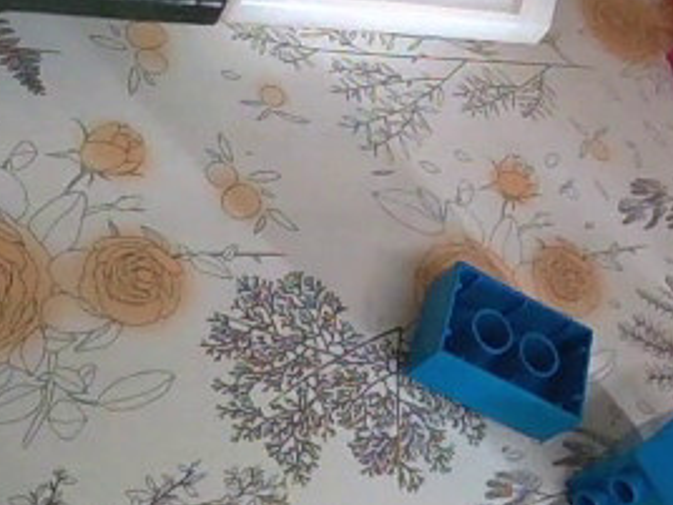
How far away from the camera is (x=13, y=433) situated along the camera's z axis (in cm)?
22.8

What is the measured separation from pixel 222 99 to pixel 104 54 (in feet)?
0.123

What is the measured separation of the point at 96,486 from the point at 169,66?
0.129 metres

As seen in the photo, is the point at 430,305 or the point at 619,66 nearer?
the point at 430,305

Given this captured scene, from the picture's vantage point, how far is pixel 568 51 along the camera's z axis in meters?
0.386

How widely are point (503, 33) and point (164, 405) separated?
0.170 meters

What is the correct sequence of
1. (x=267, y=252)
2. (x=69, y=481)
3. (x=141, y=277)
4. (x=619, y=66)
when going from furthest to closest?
(x=619, y=66)
(x=267, y=252)
(x=141, y=277)
(x=69, y=481)

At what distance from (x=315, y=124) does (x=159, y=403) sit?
10.8 centimetres

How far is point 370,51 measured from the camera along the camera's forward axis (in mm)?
337

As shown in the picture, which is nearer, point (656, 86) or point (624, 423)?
point (624, 423)

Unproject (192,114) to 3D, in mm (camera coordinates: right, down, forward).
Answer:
(-43, -41, 292)

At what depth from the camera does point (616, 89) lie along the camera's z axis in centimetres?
38.8

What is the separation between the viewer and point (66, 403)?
0.237m

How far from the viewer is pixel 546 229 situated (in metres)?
0.334

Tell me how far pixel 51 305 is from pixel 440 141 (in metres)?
0.146

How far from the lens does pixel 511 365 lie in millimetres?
277

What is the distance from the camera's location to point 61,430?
0.233m

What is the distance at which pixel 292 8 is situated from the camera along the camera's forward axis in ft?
0.934

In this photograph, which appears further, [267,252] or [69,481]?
[267,252]

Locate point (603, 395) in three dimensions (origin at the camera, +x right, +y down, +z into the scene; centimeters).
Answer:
(8.5, 4.5, 31.1)

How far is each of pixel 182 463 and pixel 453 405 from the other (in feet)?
0.274

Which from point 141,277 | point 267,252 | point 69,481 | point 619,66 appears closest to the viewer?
point 69,481

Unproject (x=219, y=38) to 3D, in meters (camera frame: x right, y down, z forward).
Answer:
(-0.037, -0.068, 0.310)
